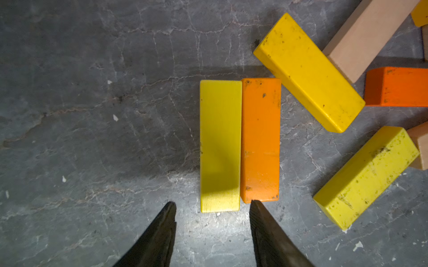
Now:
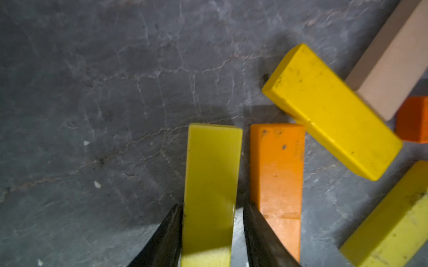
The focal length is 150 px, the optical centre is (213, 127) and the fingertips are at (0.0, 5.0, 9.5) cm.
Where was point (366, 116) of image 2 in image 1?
[335, 76]
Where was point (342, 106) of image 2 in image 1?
[316, 66]
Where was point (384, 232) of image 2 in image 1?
[349, 179]
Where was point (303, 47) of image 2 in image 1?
[286, 15]
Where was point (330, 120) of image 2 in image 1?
[305, 76]
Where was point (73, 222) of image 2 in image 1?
[93, 148]
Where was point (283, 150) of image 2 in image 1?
[263, 97]
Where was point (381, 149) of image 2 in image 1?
[347, 105]
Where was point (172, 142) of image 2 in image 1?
[178, 88]
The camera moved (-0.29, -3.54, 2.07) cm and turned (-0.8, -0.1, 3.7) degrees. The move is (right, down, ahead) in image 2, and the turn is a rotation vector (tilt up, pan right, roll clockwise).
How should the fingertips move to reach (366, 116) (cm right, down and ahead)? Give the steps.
Same point in image 1: (335, 76)
Lens distortion: small
Corrected for the turn = (335, 76) rotated by (0.8, 0.1, -3.7) degrees = (332, 66)
Parallax in y = 66 - 116 = -50 px
Pixels from centre = 66 - 127 = -61 px
Depth = (focal length × move down - pixels from centre × move ahead) / parallax = (150 × (-3.54) - (-61) × 2.07) / (-50) = (-531 - (-126.27)) / (-50) = -404.73 / (-50) = 8.1 cm
Right of the camera = (x - centre x) × depth / focal length = (366 - 213) × 8.1 / 150 = 8.3 cm
Down from the camera = (y - centre y) × depth / focal length = (116 - 127) × 8.1 / 150 = -0.6 cm
From the fingertips = (right, down, depth) - fingertips = (8.3, -0.6, 8.1) - (0.0, 5.0, 9.5) = (8.3, -5.6, -1.4) cm
Between the fingers? no
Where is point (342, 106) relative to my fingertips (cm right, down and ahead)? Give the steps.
Same point in image 1: (316, 66)
Lens distortion: small
Corrected for the turn = (316, 66) rotated by (0.8, 0.1, -3.7) degrees = (313, 57)
Parallax in y = 57 - 106 = -49 px
Pixels from centre = 57 - 127 = -70 px
Depth = (focal length × move down - pixels from centre × move ahead) / parallax = (150 × (-3.54) - (-70) × 2.07) / (-49) = (-531 - (-144.9)) / (-49) = -386.1 / (-49) = 7.9 cm
Right of the camera = (x - centre x) × depth / focal length = (342 - 213) × 7.9 / 150 = 6.8 cm
Down from the camera = (y - centre y) × depth / focal length = (106 - 127) × 7.9 / 150 = -1.1 cm
From the fingertips = (right, down, depth) - fingertips = (6.8, -1.1, 7.9) - (0.0, 5.0, 9.5) = (6.8, -6.1, -1.6) cm
Between the fingers? no
